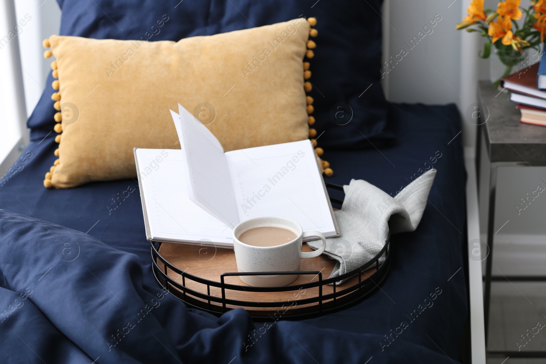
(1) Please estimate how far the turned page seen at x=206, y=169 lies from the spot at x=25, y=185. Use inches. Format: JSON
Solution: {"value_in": 17.8}
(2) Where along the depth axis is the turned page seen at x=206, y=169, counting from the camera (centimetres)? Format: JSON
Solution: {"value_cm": 115.3}
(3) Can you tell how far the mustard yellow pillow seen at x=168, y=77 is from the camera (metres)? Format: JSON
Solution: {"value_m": 1.405}
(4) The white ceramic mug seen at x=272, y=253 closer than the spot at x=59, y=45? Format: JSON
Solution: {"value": true}
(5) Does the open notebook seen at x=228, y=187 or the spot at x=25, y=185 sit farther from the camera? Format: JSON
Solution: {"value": "spot at x=25, y=185"}
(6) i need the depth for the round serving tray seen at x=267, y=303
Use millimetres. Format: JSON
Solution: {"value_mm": 1001}
